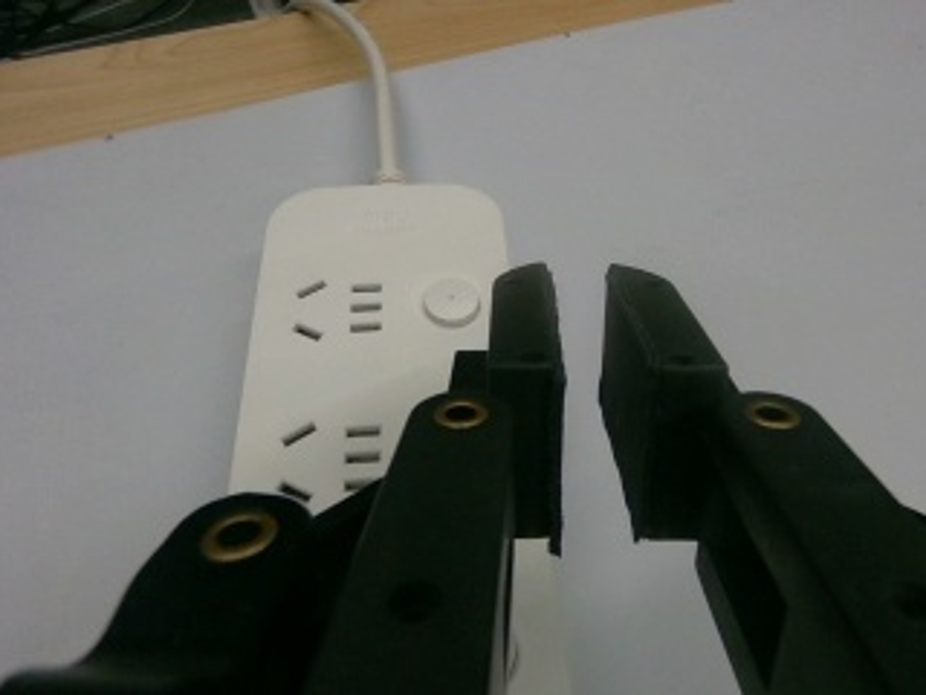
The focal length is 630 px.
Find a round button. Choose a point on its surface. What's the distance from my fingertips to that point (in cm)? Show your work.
Where the fingertips would meet: pixel (560, 320), depth ~ 10.8 cm
Round button: pixel (449, 299), depth ~ 16.3 cm
Ahead = object depth - fingertip depth = 16.3 - 10.8 = 5.5 cm
Right of the fingertips ~ -2.6 cm
Down from the fingertips ~ -0.8 cm
Straight-line distance = sqrt(ahead**2 + right**2 + down**2) = sqrt(5.5**2 + (-2.6)**2 + (-0.8)**2) = 6.1 cm
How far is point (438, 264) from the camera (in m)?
0.172
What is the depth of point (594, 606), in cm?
15.9
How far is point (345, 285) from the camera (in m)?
0.165
